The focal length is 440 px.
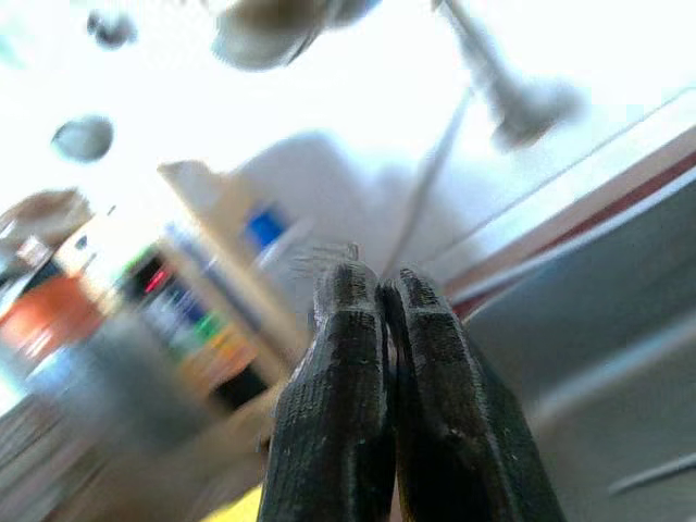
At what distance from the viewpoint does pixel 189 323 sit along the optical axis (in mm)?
398

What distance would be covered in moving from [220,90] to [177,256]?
0.235 m

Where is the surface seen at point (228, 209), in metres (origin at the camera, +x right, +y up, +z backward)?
(-0.122, 0.051, -0.443)

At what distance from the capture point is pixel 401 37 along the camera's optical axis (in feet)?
1.529

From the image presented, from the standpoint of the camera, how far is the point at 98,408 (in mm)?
335

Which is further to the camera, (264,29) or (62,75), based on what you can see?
(62,75)

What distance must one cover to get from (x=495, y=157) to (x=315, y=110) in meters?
0.208

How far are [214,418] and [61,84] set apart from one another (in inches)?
17.70

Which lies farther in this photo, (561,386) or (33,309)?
(561,386)

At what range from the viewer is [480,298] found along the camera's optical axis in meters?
0.452

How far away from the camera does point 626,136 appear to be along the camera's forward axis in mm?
464

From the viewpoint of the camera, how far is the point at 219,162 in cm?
53.9

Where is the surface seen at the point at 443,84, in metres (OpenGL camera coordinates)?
(0.100, 0.188, -0.472)

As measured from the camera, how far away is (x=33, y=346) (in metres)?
0.324

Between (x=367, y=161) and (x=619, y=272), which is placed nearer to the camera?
(x=619, y=272)

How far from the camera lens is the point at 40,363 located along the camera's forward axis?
1.054 ft

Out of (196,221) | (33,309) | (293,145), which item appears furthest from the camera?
(293,145)

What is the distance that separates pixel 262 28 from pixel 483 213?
298 millimetres

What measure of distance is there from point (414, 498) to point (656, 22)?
54.9 centimetres

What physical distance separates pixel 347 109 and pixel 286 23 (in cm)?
12.5

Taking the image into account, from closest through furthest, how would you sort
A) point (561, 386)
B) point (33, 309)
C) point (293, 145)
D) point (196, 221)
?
point (33, 309) < point (196, 221) < point (561, 386) < point (293, 145)

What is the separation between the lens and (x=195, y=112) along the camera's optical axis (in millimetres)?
527

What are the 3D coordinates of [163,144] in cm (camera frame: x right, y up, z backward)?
(-23.1, 14.3, -54.4)
